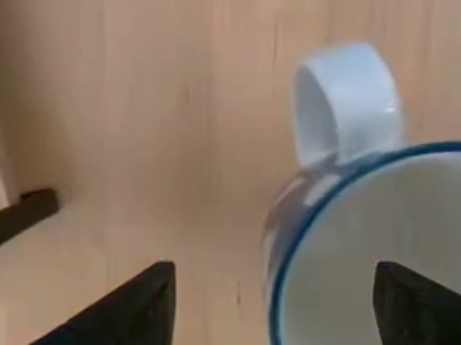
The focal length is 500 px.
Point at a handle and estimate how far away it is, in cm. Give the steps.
Pixel: (348, 103)
Opposite edges: (332, 48), (354, 158)
Span in pixels = √((354 − 332)² + (158 − 48)²) = 112 px
Actual span ≈ 2.9 cm
Depth = focal length × actual span ÷ span in pixels = 500 × 2.9 ÷ 112 = 12.9 cm
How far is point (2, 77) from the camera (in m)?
0.213
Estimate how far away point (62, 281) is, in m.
0.226
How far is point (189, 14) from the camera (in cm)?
21.2
